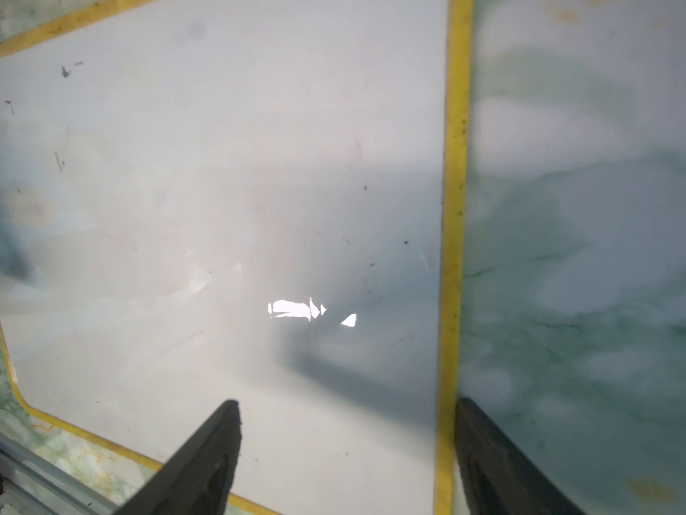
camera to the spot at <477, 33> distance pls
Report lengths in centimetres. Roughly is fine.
about 8 centimetres
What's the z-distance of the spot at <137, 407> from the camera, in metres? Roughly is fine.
about 0.16 metres
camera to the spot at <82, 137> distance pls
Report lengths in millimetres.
about 133 millimetres
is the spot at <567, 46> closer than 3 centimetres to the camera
no
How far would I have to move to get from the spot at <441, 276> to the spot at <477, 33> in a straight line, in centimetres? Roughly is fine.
about 6 centimetres
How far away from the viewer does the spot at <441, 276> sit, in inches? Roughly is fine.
about 4 inches
